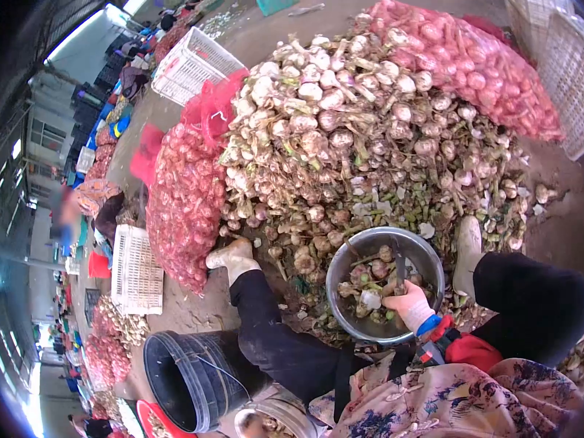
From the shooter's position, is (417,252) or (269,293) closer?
(417,252)

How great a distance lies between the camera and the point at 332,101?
0.468 m

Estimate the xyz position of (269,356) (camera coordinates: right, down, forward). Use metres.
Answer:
(-0.061, 0.328, 0.471)

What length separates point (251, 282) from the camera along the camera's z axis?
71.8 cm

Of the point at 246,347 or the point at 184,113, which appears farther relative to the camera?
the point at 184,113

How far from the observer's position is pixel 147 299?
112.2 cm

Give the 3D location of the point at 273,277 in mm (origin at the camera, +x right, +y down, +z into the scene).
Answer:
(-73, 222, 835)

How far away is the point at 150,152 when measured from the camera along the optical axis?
1133 millimetres

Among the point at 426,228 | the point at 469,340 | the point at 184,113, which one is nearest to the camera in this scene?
the point at 469,340

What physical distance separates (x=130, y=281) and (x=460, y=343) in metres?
1.456

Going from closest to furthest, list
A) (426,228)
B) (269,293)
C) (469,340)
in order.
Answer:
(469,340) → (426,228) → (269,293)

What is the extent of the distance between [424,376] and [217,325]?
0.957m

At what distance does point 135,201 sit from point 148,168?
101.1 centimetres

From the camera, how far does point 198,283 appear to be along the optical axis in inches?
38.55

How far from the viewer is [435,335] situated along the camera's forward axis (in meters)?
0.297

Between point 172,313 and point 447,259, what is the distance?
1.412 metres

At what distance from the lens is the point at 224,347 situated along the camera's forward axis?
0.644m

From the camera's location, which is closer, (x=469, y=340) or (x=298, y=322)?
(x=469, y=340)

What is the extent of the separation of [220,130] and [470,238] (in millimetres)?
891

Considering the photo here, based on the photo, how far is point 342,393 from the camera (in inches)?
13.38

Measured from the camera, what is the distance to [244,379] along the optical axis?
61.0 centimetres

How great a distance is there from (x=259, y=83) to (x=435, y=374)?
0.625 m

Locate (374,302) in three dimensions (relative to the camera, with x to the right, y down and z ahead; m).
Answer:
(0.218, 0.224, 0.549)
